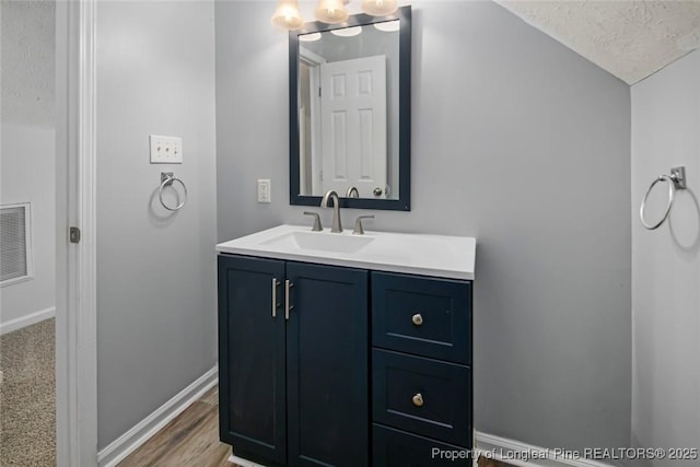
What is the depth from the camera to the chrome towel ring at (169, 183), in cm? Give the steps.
Opposite edges: (172, 172), (172, 212)
True size parallel to the image plane ≈ 18.1 cm
Size in pixels = 212 − 172 = 40 px
Focal length ≈ 400 px
Depth = focal length × true size / size in pixels = 400 × 18.1 / 40 = 181.0 cm
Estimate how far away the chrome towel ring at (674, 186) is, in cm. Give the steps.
Opposite edges: (682, 166), (643, 227)
True size parallel to the image plane ≈ 19.2 cm
Size in pixels = √((682 − 643)² + (227 − 166)²) = 72 px
Depth = focal length × true size / size in pixels = 400 × 19.2 / 72 = 106.7 cm
